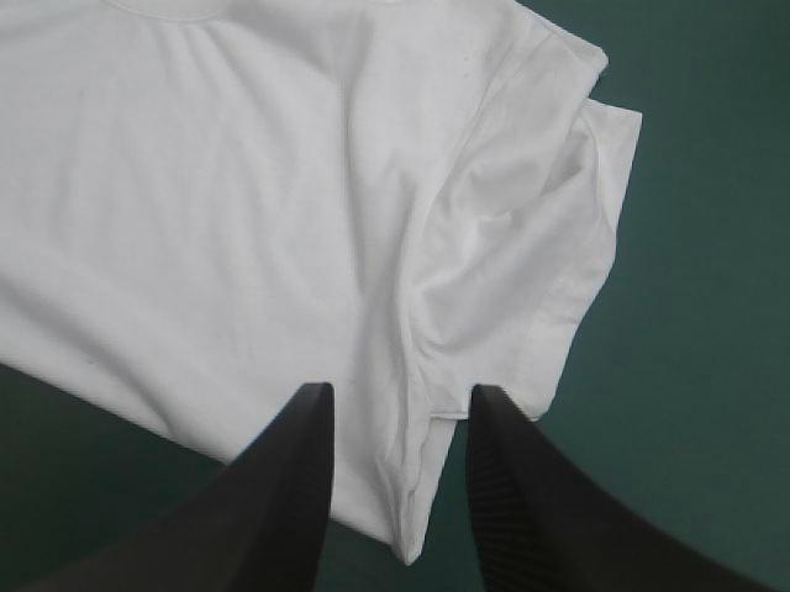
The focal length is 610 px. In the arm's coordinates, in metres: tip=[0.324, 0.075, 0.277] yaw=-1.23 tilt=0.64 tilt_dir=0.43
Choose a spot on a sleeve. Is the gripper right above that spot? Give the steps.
Sleeve: pixel (514, 258)
Going straight down, the gripper lands at: (417, 435)
Error right in the image: about 0.050 m
Error up in the image: about 0.091 m
Image right, in the arm's axes = (cos(yaw), sin(yaw)) = (cos(-1.23), sin(-1.23)) = (0.334, -0.942)
Image up, in the arm's axes = (-sin(yaw), cos(yaw)) = (0.942, 0.334)
Move = error right * image right + error up * image up = 0.050 * (0.334, -0.942) + 0.091 * (0.942, 0.334) = (0.102, -0.017) m
New position = tip + move = (0.324, 0.075) + (0.102, -0.017) = (0.426, 0.058) m
Distance to move = sqrt(0.102^2 + (-0.017)^2) = 0.103 m
Lined up (within 0.02 m)? 0.103 >= 0.02, so no
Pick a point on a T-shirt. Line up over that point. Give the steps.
T-shirt: pixel (264, 197)
Going straight down, the gripper lands at: (417, 435)
Error right in the image: about -0.088 m
Error up in the image: about 0.129 m
Image right, in the arm's axes = (cos(yaw), sin(yaw)) = (cos(-1.23), sin(-1.23)) = (0.334, -0.942)
Image up, in the arm's axes = (-sin(yaw), cos(yaw)) = (0.942, 0.334)
Move = error right * image right + error up * image up = -0.088 * (0.334, -0.942) + 0.129 * (0.942, 0.334) = (0.092, 0.126) m
New position = tip + move = (0.324, 0.075) + (0.092, 0.126) = (0.416, 0.201) m
Distance to move = sqrt(0.092^2 + 0.126^2) = 0.156 m
Lined up already (within 0.02 m)? 0.156 >= 0.02, so no
